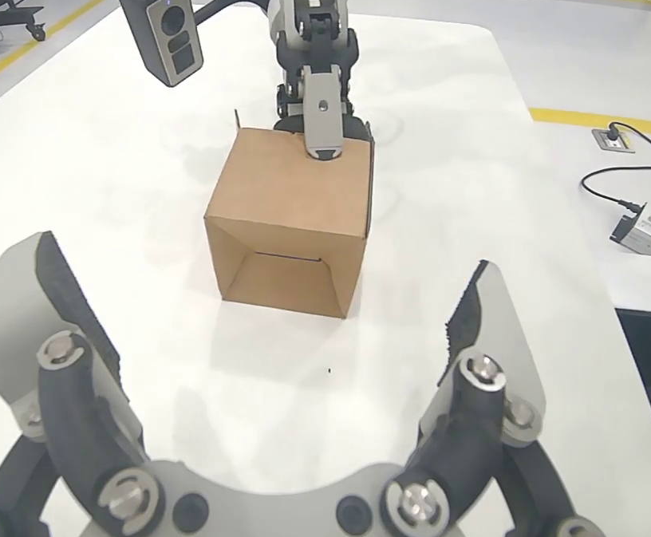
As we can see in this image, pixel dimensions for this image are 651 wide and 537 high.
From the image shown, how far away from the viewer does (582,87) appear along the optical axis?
5.498 feet

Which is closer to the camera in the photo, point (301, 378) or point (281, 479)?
point (281, 479)

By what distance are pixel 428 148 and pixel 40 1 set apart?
11.364 ft

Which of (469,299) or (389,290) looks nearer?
(469,299)

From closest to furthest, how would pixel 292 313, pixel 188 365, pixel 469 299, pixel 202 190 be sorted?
pixel 469 299
pixel 188 365
pixel 292 313
pixel 202 190

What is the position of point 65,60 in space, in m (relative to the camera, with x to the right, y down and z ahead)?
(-0.340, -0.274, 0.438)

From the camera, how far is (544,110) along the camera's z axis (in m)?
1.555

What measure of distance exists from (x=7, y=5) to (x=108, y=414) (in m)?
3.630

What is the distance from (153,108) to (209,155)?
0.113 metres

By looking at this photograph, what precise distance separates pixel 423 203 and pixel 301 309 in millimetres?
145

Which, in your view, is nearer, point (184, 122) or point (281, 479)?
point (281, 479)

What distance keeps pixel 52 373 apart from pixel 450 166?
13.79 inches

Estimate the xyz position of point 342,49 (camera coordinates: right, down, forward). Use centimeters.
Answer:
(1.1, -13.0, 22.0)

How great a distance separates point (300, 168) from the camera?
21.5cm

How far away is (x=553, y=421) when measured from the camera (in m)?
0.221

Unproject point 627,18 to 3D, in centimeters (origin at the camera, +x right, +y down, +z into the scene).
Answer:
(175.6, -143.8, 220.9)

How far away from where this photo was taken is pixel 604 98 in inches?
64.02

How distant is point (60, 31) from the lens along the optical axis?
1.993 meters

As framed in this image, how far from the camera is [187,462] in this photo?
18.6cm

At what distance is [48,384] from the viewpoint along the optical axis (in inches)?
2.61

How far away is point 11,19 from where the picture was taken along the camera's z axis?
1.808 meters

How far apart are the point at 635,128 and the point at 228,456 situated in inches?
74.20

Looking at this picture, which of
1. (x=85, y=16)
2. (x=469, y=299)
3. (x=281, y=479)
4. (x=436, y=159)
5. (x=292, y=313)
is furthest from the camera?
(x=85, y=16)
